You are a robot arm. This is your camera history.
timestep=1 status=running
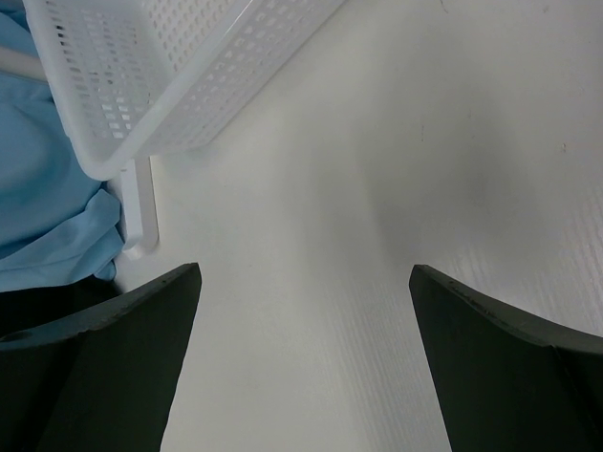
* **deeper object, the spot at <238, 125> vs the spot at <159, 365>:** spot at <238, 125>
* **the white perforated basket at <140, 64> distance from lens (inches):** 14.5
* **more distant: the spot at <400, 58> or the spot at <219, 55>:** spot at <400, 58>
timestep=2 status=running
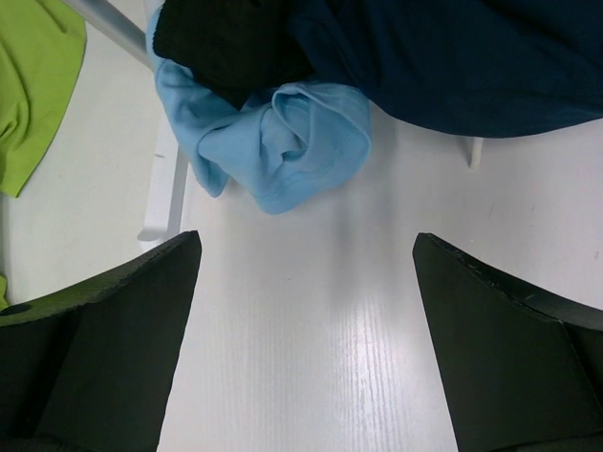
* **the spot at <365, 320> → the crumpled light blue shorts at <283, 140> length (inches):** 6.9
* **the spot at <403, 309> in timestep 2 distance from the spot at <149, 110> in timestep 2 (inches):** 14.3
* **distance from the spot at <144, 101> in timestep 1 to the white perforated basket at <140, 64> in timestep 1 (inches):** 2.0
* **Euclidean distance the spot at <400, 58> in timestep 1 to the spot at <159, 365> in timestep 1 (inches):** 9.2
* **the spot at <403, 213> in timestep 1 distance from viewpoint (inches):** 10.2
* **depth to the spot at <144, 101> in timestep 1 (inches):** 13.6
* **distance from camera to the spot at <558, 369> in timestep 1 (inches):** 2.5
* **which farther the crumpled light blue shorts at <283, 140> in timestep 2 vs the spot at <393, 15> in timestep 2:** crumpled light blue shorts at <283, 140> in timestep 2
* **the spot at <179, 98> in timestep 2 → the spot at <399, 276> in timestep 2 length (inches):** 9.0
